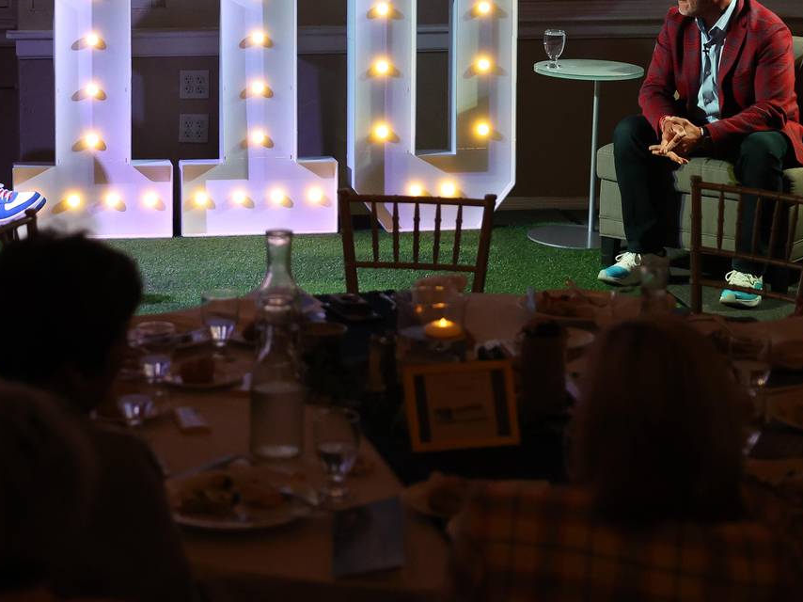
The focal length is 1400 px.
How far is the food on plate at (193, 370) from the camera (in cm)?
221.9
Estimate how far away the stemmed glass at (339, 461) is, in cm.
182.7
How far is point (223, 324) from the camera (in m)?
2.516
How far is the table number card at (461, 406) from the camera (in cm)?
198.0
